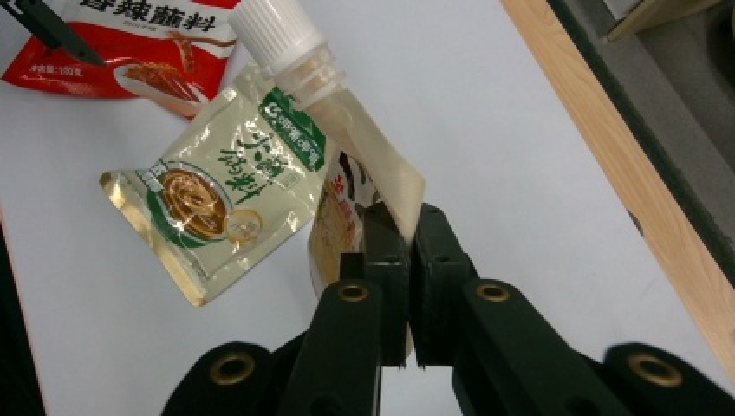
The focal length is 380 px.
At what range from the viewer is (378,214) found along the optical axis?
101mm

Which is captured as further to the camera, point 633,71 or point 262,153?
point 633,71

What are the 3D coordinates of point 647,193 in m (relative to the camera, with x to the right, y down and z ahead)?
(0.306, -0.016, 0.407)

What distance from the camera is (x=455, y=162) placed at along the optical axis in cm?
35.0

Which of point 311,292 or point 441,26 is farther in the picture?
point 441,26

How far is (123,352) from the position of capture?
25.6cm

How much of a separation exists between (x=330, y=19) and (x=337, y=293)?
14.37 inches

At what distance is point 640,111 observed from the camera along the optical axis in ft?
4.167

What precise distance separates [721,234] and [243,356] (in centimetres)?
160.1

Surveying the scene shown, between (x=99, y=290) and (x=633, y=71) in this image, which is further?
(x=633, y=71)

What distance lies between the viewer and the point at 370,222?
3.73 inches

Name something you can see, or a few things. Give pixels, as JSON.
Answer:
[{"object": "spout pouch", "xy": [347, 186]}]

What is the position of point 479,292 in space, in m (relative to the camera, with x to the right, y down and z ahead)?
(0.021, 0.016, 0.070)

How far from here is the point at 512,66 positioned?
39.8cm

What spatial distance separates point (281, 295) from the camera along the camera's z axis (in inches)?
11.29

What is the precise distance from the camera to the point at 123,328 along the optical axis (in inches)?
10.26

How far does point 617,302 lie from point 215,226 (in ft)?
1.156

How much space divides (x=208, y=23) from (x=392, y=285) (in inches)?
13.67
